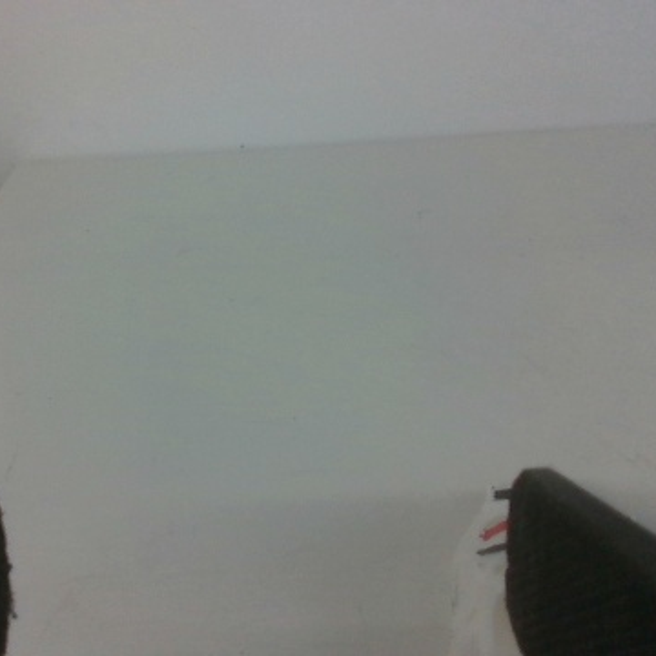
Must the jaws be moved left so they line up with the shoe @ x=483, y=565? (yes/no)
No
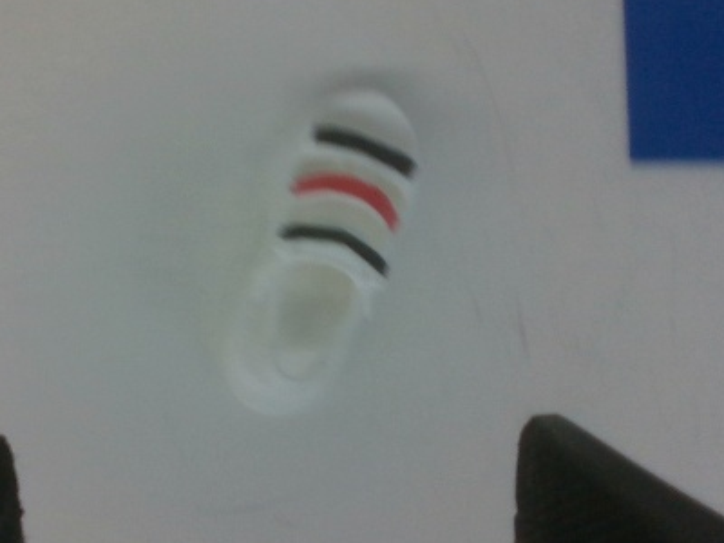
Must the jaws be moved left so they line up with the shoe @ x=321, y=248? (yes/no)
No
